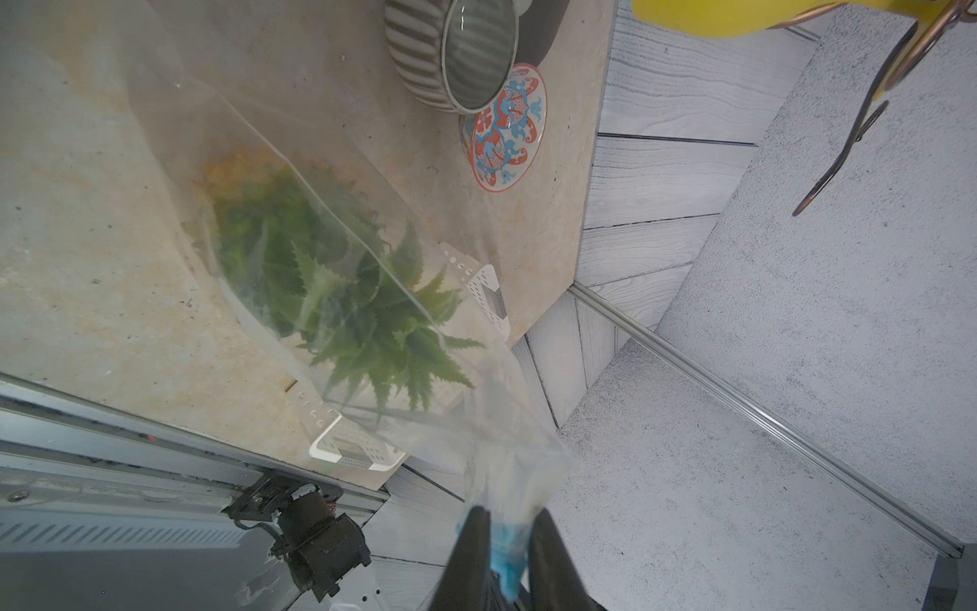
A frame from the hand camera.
### Seen from my wrist camera, is the patterned dish located at (507, 130) above or below my line, and how far (centimetres)? Return JSON. Count down as positive.
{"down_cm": -9.7}

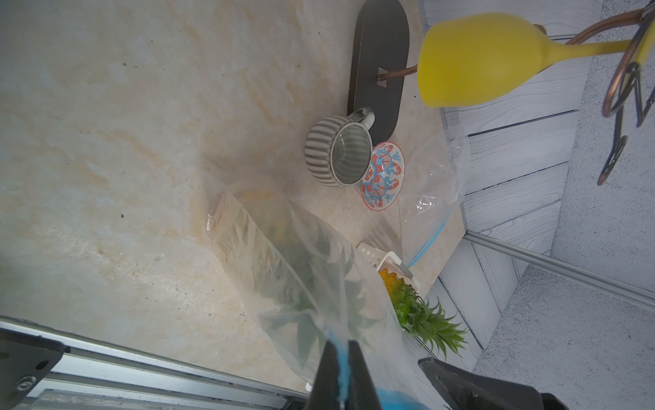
### Seen from my wrist camera, is the striped mug located at (346, 146) above or below my line, and how far (centimetres)? Return JSON. Count down as positive.
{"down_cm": -2.0}

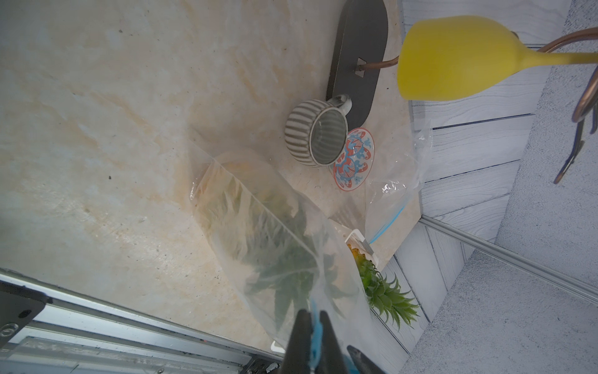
### Seen from my wrist camera, is the striped mug located at (316, 117) above or below my line, and how far (centimetres)? Return JSON. Use signs: + is down.
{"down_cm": -4.8}

